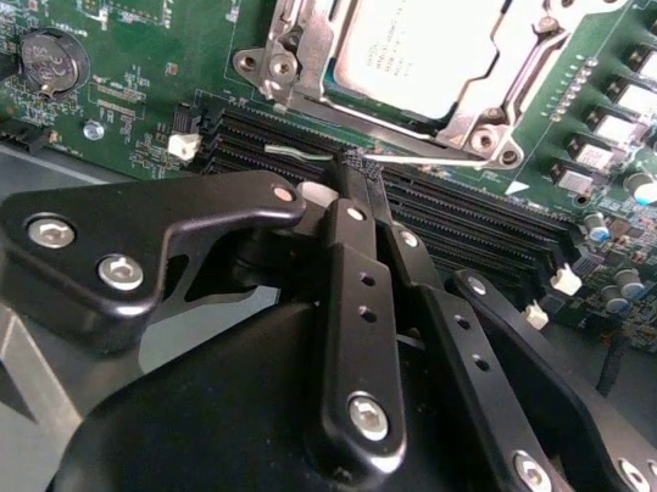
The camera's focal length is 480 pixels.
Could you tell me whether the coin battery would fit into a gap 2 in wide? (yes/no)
yes
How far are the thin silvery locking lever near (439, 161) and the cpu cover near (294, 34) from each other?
2.6 in
